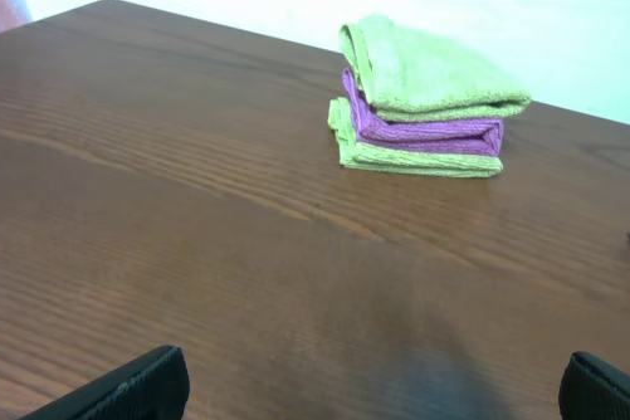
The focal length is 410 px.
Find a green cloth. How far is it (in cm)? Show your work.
Location: (428, 81)
Opposite edges: (343, 53), (515, 114)
Span in the image = sqrt((515 - 343)^2 + (114 - 53)^2) = 182 px
True span ≈ 16.4 cm
Depth = focal length * true span / span in the image = 410 * 16.4 / 182 = 36.9 cm
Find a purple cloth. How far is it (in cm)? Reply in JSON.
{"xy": [470, 136], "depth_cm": 38.0}
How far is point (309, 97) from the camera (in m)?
0.479
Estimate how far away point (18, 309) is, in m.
0.240
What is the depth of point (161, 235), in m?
0.296
